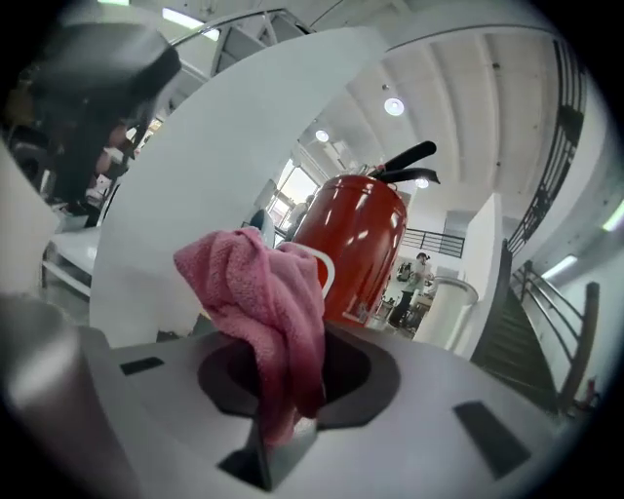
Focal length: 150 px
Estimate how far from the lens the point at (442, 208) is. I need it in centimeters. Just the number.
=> 446.2
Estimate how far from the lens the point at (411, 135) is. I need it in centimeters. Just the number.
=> 358.9
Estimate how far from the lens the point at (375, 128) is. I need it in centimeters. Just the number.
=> 400.6
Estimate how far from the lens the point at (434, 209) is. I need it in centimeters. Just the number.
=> 468.1
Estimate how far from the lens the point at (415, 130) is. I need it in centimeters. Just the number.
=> 334.0
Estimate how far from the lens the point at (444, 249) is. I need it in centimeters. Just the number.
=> 397.0
